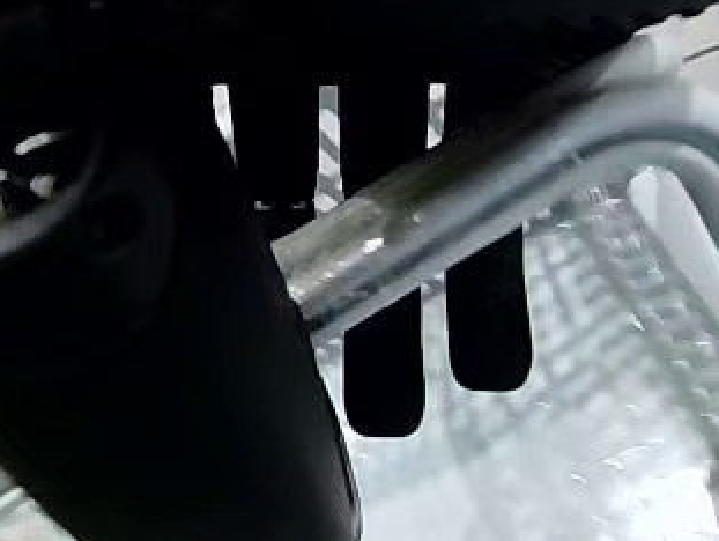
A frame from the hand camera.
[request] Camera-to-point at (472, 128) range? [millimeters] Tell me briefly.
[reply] The camera is 96 millimeters from the point at (472, 128).
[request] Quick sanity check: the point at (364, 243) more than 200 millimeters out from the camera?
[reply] no
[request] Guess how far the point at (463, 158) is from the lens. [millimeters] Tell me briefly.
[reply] Somewhere near 98 millimeters.
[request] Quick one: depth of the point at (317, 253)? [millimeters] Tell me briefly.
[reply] Somewhere near 98 millimeters.
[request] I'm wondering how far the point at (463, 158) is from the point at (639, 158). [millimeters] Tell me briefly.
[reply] It's about 24 millimeters.
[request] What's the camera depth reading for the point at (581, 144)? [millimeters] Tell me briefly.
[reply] The camera is 93 millimeters from the point at (581, 144).
